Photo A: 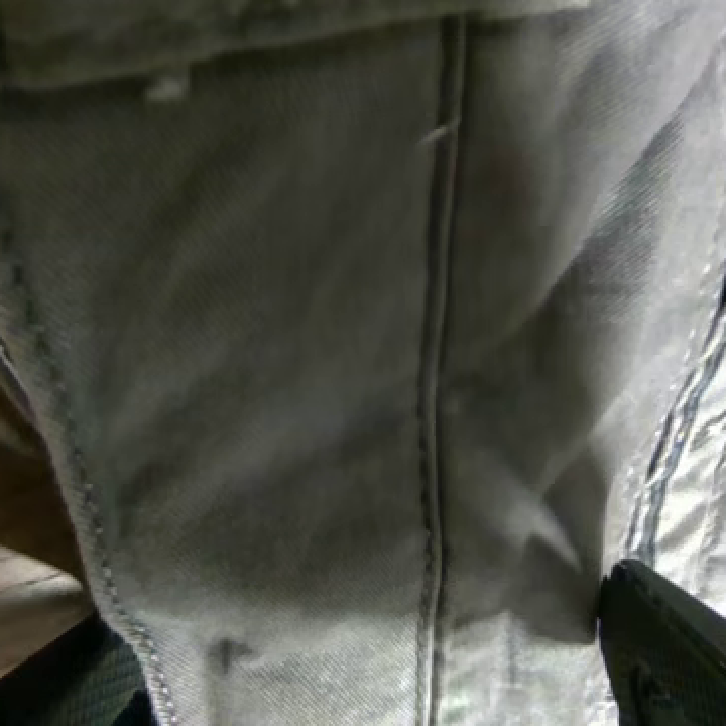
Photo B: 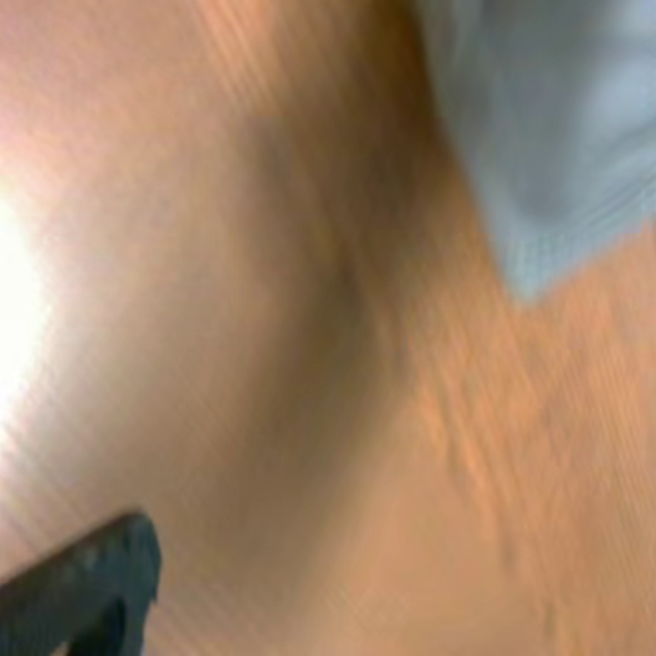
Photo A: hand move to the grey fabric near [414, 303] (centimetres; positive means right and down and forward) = +0.3, -4.5, +0.1
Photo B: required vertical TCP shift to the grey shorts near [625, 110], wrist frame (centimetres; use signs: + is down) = -4.0
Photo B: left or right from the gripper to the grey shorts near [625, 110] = right
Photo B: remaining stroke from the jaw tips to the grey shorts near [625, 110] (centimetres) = 24.7
